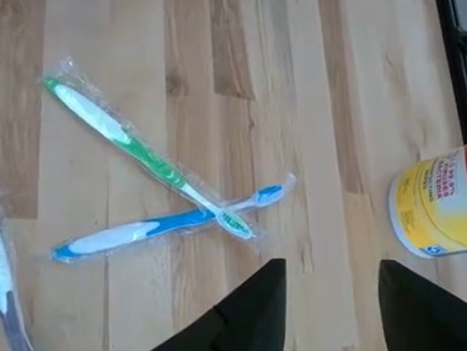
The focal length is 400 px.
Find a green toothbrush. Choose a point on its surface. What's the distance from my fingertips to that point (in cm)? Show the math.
Where the fingertips would meet: pixel (333, 275), depth ≈ 10.9 cm
Green toothbrush: pixel (100, 120), depth ≈ 29.1 cm
Forward = object depth - fingertip depth = 29.1 - 10.9 = 18.2 cm
Right of the fingertips ≈ -15.3 cm
Down from the fingertips ≈ -8.2 cm
Distance = √(forward² + right² + down²) = √(18.2² + (-15.3)² + (-8.2)²) = 25.2 cm
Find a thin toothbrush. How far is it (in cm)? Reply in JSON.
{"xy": [132, 232], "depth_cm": 28.9}
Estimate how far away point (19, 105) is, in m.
0.271
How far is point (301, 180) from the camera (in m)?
0.385
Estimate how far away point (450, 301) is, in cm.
8.0
